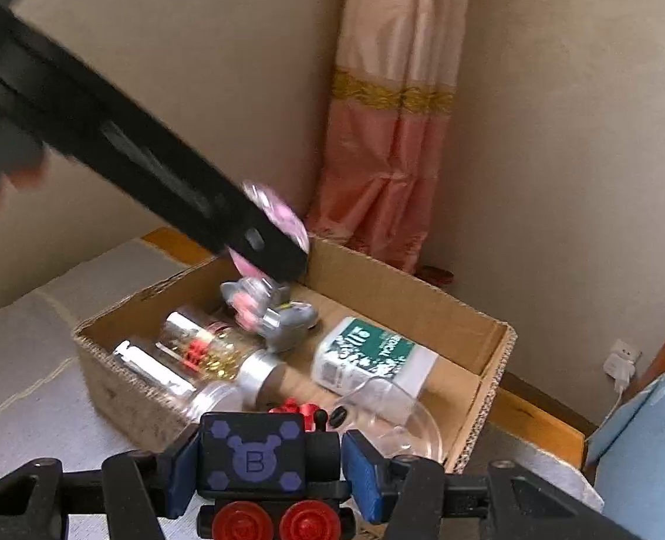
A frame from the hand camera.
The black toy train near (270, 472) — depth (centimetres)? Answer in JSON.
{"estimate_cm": 11.6}
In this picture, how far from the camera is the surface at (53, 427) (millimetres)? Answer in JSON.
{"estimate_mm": 267}
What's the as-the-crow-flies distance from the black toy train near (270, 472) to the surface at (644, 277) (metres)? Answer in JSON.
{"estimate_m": 1.128}
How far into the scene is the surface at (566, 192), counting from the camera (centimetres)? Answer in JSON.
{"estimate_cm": 94.9}
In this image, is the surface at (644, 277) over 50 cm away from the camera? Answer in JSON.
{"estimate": true}
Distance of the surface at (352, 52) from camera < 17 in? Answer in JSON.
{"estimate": false}
